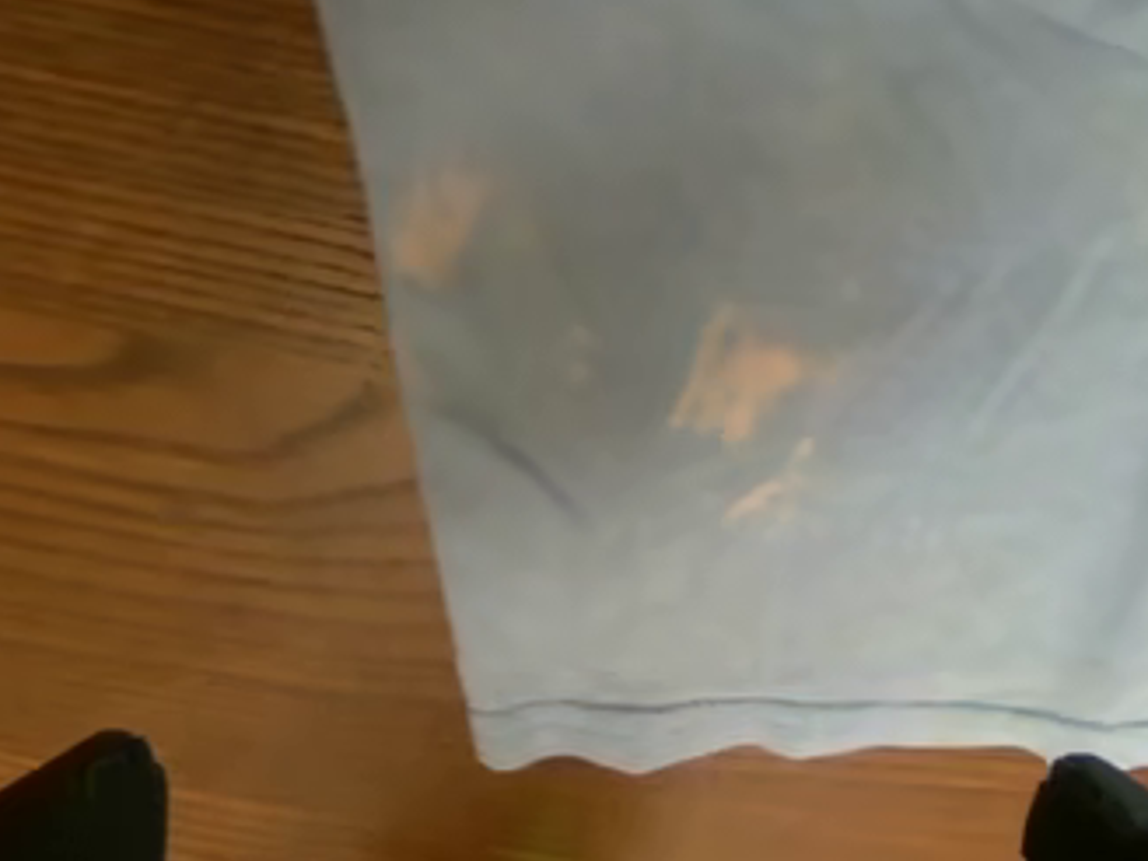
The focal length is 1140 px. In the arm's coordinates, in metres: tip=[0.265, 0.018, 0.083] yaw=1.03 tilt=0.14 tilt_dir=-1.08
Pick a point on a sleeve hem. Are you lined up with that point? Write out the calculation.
Sleeve hem: at (950, 460)
Where the gripper would land: (644, 282)
Error right in the picture ~ 0.052 m
Error up in the picture ~ -0.032 m
Picture right, in the arm's axes = (cos(yaw), sin(yaw)) = (cos(1.03), sin(1.03)) = (0.515, 0.857)
Picture up, in the arm's axes = (-sin(yaw), cos(yaw)) = (-0.857, 0.515)
Move = error right * picture right + error up * picture up = 0.052 * (0.515, 0.857) + (-0.032) * (-0.857, 0.515) = (0.054, 0.028) m
Goal = tip + move = (0.265, 0.018) + (0.054, 0.028) = (0.319, 0.046) m
Length of the move = sqrt(0.054**2 + 0.028**2) = 0.061 m
Lined up (within 0.02 m)? 0.061 >= 0.02, so no
